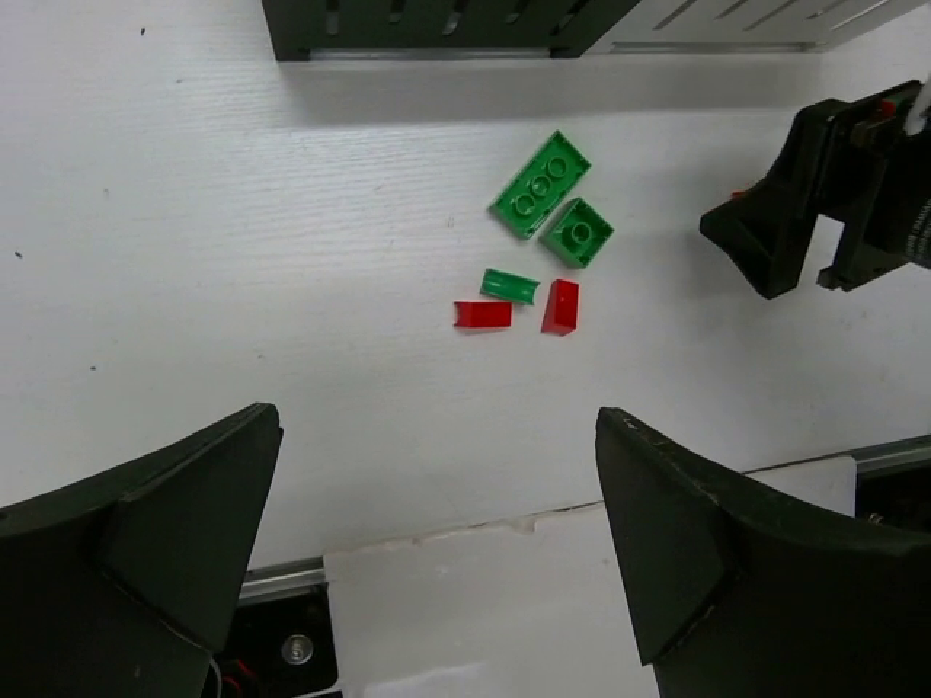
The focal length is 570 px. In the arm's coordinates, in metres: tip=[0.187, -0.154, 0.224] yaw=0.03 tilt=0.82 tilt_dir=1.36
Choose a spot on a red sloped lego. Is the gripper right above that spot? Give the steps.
Red sloped lego: pixel (560, 319)
Where the gripper would land: (362, 349)
Gap right in the image: about 0.125 m
Gap up in the image: about 0.019 m
Image right, in the arm's axes = (cos(yaw), sin(yaw)) = (cos(0.03), sin(0.03)) = (1.000, 0.030)
Image up, in the arm's axes = (-sin(yaw), cos(yaw)) = (-0.030, 1.000)
Move = gap right * image right + gap up * image up = 0.125 * (1.000, 0.030) + 0.019 * (-0.030, 1.000) = (0.124, 0.023) m
Goal = tip + move = (0.187, -0.154) + (0.124, 0.023) = (0.311, -0.131) m
Distance to move = sqrt(0.124^2 + 0.023^2) = 0.126 m
Lined up (within 0.02 m)? 0.126 >= 0.02, so no
